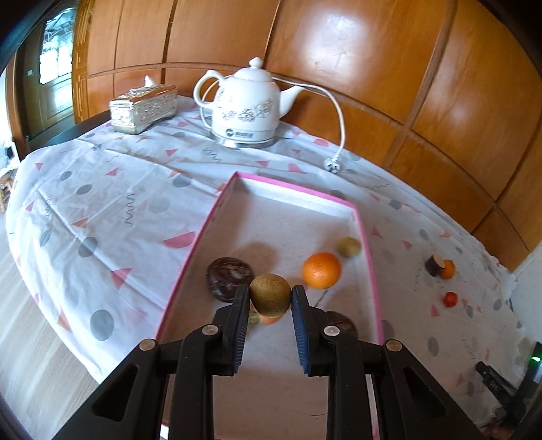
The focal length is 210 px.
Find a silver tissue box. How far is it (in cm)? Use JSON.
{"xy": [149, 104], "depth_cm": 37.4}
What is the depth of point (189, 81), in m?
0.494
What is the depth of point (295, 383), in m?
0.144
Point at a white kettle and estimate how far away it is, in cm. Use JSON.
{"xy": [249, 104], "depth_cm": 33.9}
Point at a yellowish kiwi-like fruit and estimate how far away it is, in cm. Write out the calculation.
Location: (270, 289)
Edge pixels: (270, 273), (270, 317)
Size in the image = 317 - 273 = 44 px
Physical size ≈ 2.4 cm
Distance = focal length * physical size / size in the image = 210 * 2.4 / 44 = 11.5 cm
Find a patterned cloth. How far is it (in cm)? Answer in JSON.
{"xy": [108, 211], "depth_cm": 22.2}
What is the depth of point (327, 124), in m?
0.452
